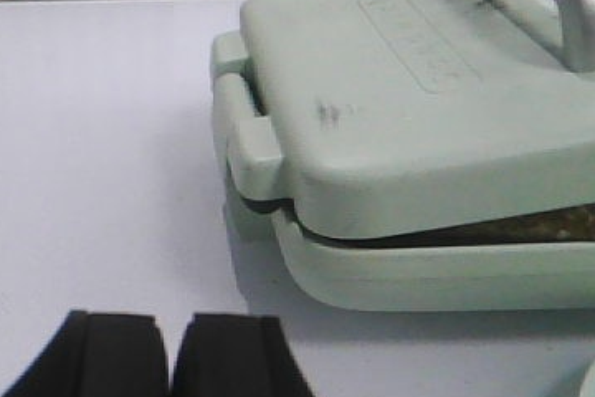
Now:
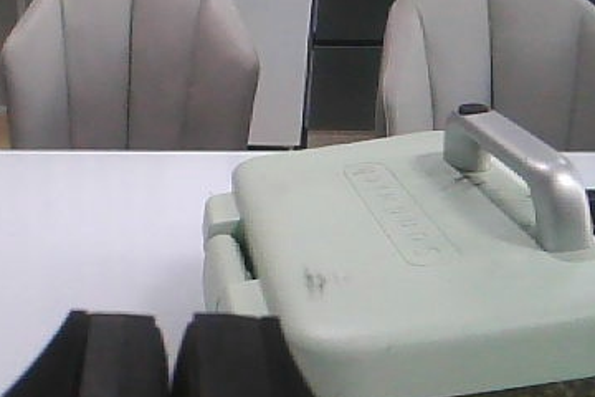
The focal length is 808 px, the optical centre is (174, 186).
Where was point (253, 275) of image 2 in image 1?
[263, 112]
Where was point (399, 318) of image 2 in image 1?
[415, 147]
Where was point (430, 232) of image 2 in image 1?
[449, 59]
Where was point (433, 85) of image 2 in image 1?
out of view
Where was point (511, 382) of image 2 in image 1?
[531, 208]
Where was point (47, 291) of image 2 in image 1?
[52, 142]
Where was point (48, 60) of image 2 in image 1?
out of view
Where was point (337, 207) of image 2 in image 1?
[351, 38]
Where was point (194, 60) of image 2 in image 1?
out of view
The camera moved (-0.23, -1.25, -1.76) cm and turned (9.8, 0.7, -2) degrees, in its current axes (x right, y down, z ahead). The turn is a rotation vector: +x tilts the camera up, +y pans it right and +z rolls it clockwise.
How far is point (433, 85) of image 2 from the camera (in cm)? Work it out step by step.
In image 1: out of view, so can't triangulate
Estimated depth ≈ 140.5 cm
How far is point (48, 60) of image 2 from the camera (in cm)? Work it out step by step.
In image 1: out of view, so can't triangulate
Estimated depth ≈ 158.2 cm
